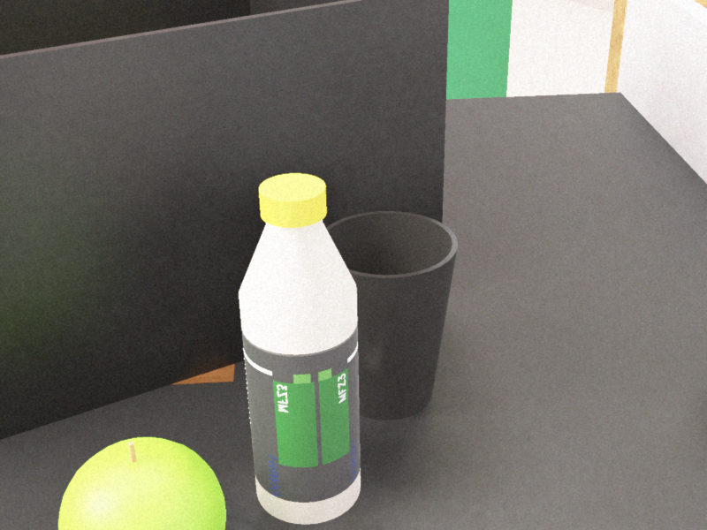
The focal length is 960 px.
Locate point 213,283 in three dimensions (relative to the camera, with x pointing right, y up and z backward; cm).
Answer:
(-8.6, -1.1, -58.4)

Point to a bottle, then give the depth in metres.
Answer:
(301, 358), 0.442 metres

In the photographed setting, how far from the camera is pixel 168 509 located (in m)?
0.419

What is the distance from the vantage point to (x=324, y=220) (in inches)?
23.85

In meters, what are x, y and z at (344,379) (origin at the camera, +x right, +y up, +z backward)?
(-0.004, -0.055, -0.460)

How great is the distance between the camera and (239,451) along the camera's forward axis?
0.544m

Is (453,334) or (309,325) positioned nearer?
(309,325)

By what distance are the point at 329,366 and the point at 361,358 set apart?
0.310ft

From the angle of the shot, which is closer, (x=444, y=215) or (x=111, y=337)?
(x=111, y=337)

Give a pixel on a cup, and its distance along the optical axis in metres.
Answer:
(397,305), 0.515 metres

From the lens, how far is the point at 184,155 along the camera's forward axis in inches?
21.17

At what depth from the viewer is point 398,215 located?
1.873 ft

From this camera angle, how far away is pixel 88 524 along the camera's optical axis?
1.366 ft

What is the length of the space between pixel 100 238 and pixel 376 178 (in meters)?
0.180

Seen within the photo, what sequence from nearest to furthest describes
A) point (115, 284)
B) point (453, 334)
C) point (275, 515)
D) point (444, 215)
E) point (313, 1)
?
point (275, 515) < point (115, 284) < point (453, 334) < point (313, 1) < point (444, 215)

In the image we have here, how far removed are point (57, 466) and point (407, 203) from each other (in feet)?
0.893

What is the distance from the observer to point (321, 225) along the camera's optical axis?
0.436 metres

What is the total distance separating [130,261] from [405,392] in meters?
0.176

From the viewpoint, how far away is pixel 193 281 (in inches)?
22.68
